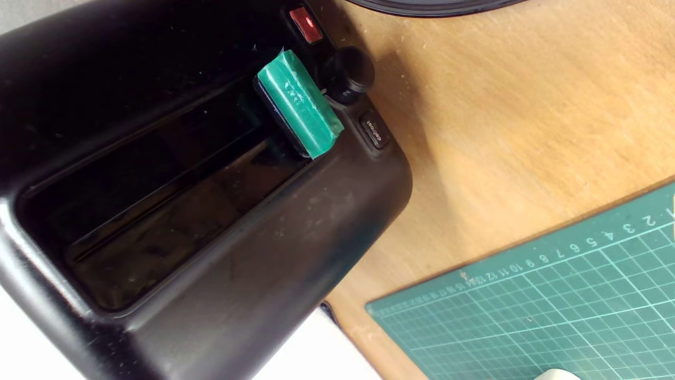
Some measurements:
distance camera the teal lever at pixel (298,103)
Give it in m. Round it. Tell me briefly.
About 0.21 m.

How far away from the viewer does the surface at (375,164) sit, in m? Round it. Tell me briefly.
Its depth is about 0.26 m.

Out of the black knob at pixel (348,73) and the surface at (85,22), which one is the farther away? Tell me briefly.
The black knob at pixel (348,73), it's more distant.

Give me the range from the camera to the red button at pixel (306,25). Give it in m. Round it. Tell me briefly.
Estimated at 0.26 m.

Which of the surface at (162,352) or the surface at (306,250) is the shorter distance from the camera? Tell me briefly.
That would be the surface at (162,352).

